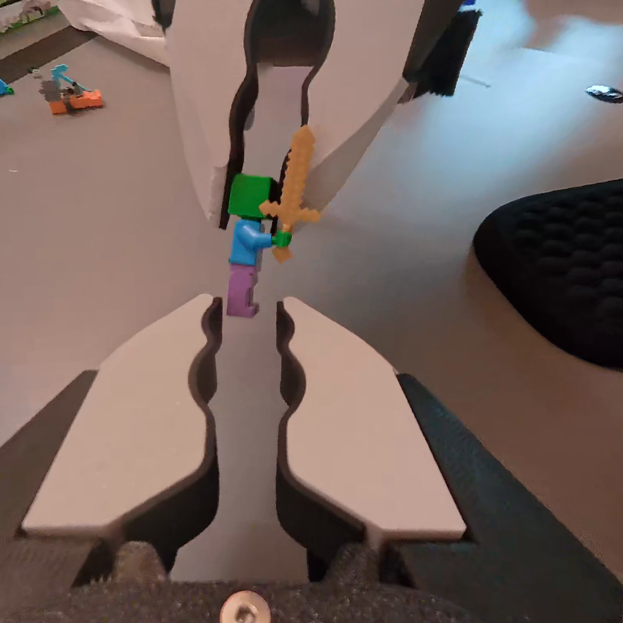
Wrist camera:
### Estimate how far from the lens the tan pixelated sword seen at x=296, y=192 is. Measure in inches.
Approximately 4.7 in.

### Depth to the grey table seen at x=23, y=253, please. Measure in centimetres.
The grey table seen at x=23, y=253 sits about 23.9 cm away.

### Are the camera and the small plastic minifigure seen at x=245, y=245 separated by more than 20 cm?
No

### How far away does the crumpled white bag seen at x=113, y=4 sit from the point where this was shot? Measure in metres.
About 0.434 m.

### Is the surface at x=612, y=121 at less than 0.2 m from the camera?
No

